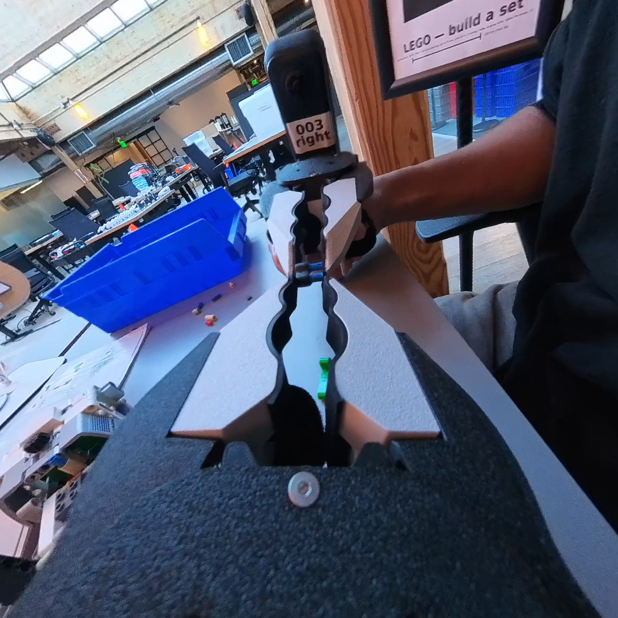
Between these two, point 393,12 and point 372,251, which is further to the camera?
point 393,12

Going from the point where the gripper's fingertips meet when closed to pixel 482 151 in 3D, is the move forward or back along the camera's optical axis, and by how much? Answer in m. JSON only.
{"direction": "forward", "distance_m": 0.135}

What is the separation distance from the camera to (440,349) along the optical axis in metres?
0.19

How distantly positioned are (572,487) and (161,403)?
17.2 centimetres

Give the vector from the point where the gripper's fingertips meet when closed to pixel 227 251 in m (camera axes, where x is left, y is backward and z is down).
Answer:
(0.123, -0.240, -0.073)

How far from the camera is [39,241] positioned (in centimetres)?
423.3

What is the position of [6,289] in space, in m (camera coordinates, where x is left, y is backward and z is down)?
(0.451, -0.386, -0.030)

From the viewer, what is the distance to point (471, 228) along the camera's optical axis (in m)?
0.37

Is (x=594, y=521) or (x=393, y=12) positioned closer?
(x=594, y=521)

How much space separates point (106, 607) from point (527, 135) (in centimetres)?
41.3

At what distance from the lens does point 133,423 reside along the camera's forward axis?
2.57 inches

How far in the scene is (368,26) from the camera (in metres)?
0.53

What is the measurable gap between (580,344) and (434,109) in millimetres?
3938

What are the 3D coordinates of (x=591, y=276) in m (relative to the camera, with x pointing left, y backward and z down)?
(-0.229, -0.210, -0.027)

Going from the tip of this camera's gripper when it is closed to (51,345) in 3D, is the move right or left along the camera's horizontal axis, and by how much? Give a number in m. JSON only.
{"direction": "left", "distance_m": 0.526}

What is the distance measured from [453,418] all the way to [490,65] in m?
0.54

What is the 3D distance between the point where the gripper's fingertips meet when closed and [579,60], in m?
0.27

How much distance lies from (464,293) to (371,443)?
0.43 meters

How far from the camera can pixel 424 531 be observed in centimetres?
4.4

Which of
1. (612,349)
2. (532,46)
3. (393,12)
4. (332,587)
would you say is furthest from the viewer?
(393,12)

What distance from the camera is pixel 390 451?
62mm

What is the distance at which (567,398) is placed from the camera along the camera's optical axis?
198mm

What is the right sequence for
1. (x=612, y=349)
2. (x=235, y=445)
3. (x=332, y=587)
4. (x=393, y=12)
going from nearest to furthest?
(x=332, y=587), (x=235, y=445), (x=612, y=349), (x=393, y=12)

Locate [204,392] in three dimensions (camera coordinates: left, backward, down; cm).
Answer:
(3.0, -7.3, 2.4)

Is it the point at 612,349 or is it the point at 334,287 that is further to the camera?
the point at 612,349

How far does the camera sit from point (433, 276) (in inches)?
35.71

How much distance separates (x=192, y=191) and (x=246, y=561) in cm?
553.1
